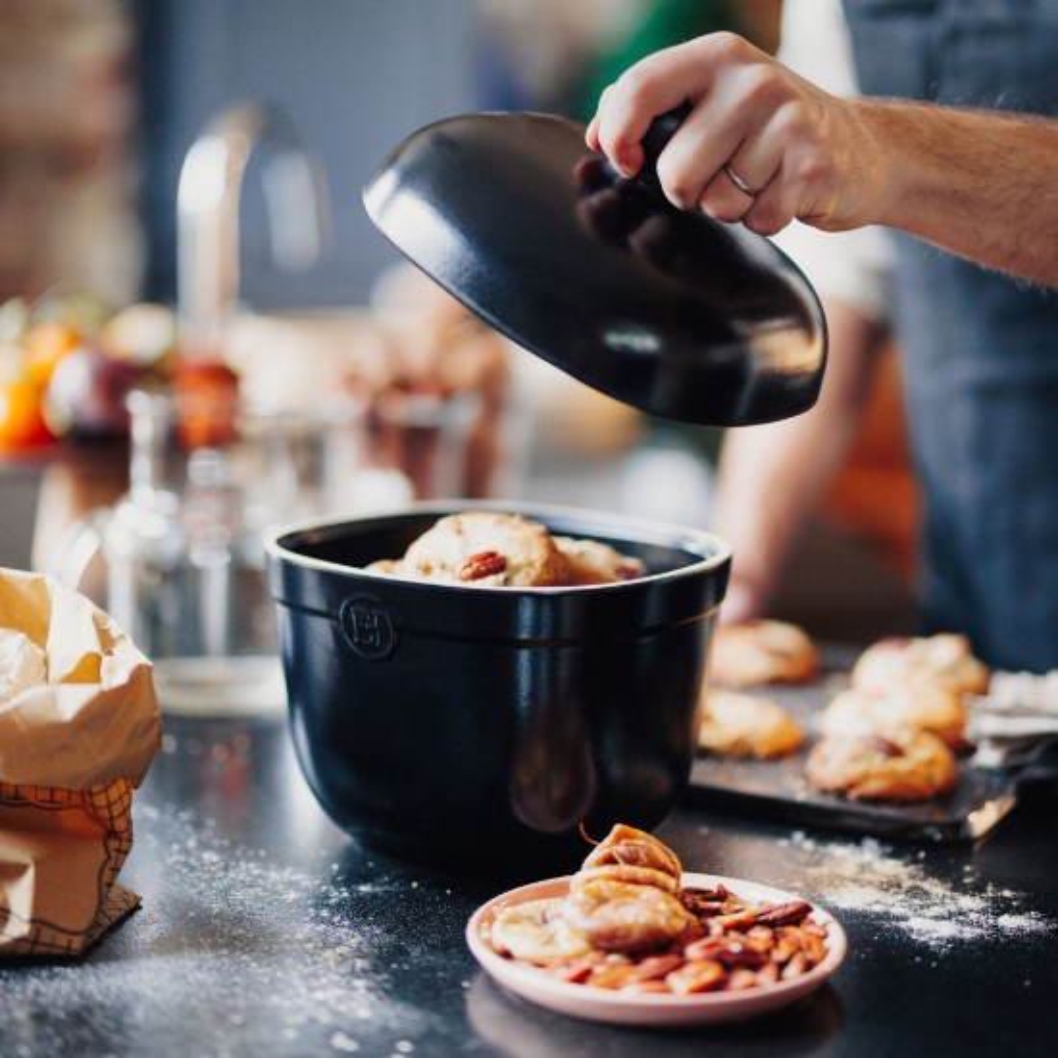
distance from the pink plate near x=649, y=1005 to the black ceramic lid near x=603, y=268: 11.3 inches
the black ceramic jar near x=495, y=689 est. width: 6.6 inches
larger by longest dimension, the pastry on table near x=881, y=766 vs the black ceramic lid near x=603, y=268: the black ceramic lid
depth of the pink plate: 32.7 inches
farther of the pastry on table near x=881, y=766 and the black ceramic lid near x=603, y=268: the pastry on table
the pink plate end-to-end length: 4.9 inches
